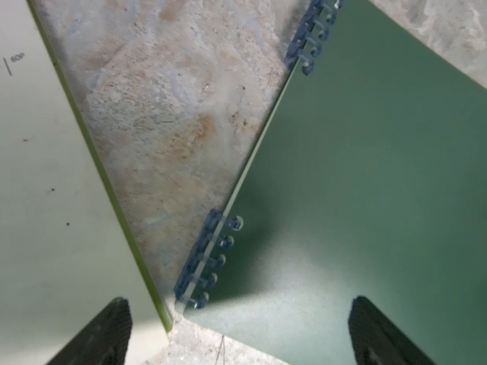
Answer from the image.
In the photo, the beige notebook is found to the left of the gripper.
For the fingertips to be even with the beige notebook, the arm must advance 2.7 cm.
